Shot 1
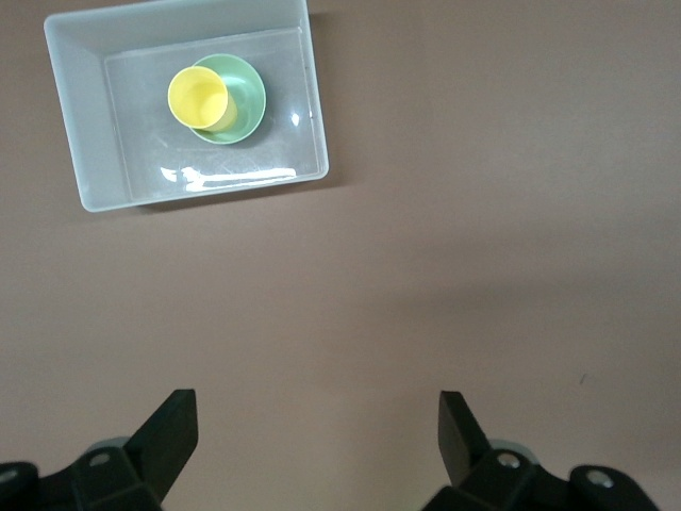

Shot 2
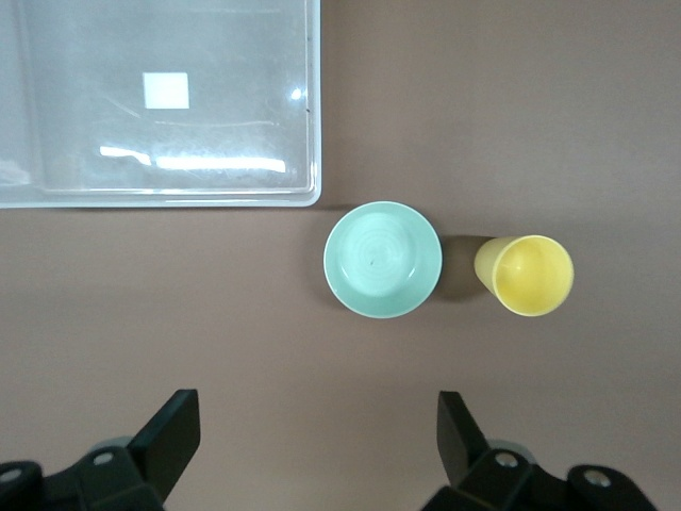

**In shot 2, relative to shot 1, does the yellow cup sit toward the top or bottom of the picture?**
Bottom

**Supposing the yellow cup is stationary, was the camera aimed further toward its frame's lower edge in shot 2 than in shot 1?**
No

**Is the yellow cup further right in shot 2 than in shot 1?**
Yes

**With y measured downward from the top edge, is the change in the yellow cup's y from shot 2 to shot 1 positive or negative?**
Negative

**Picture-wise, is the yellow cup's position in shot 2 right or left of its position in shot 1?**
Right

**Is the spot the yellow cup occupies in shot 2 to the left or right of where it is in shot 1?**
Right

